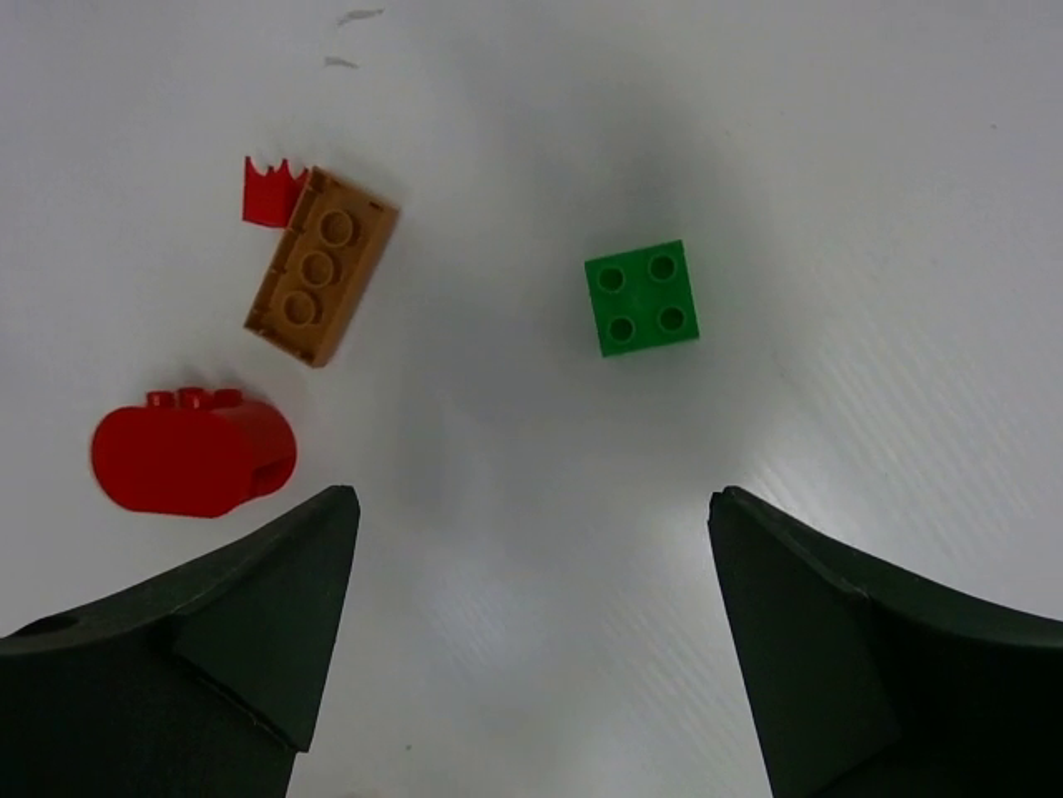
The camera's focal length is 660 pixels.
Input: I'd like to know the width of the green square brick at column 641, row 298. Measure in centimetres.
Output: About 3.1 centimetres
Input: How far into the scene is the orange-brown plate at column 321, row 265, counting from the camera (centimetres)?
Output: About 23.6 centimetres
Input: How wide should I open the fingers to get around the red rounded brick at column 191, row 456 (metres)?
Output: About 0.046 metres
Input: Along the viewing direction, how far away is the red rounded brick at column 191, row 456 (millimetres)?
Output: About 224 millimetres
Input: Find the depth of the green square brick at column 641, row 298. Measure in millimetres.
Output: About 207 millimetres
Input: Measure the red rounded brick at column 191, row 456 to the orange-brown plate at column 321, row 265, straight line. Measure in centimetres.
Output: About 8.1 centimetres
